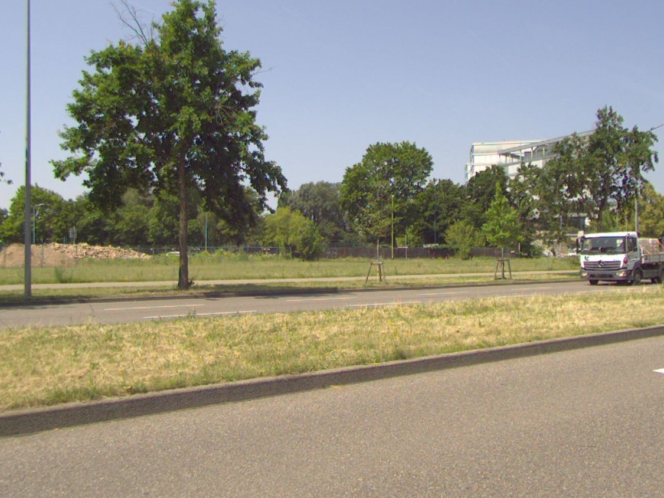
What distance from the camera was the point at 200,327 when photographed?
27.2ft

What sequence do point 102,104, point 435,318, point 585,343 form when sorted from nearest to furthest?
point 585,343, point 435,318, point 102,104

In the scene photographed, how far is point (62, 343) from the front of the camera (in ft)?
22.7

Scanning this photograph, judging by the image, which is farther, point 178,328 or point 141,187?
point 141,187

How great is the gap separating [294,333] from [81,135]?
48.8ft

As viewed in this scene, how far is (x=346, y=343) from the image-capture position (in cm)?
719

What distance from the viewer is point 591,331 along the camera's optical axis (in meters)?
9.48

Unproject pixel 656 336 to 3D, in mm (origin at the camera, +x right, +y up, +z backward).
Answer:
(5305, -1378, -10045)

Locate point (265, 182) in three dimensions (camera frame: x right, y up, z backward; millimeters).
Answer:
(-2713, 2597, -23284)

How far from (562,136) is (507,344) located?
32.7 metres

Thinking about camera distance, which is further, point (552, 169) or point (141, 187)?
point (552, 169)

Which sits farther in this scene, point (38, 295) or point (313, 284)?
point (313, 284)

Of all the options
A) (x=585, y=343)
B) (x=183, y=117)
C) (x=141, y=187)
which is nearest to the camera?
(x=585, y=343)

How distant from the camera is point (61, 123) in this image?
63.8 ft

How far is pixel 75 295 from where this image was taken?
17.7m

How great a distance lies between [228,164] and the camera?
21904mm

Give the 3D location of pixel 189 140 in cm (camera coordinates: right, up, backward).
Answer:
(-603, 438, -2407)

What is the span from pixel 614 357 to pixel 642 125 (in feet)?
121

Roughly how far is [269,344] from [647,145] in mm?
38420

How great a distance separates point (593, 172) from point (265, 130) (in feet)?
86.5

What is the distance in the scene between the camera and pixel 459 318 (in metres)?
9.97

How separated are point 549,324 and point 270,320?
4.40 meters

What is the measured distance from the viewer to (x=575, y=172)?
3763 cm
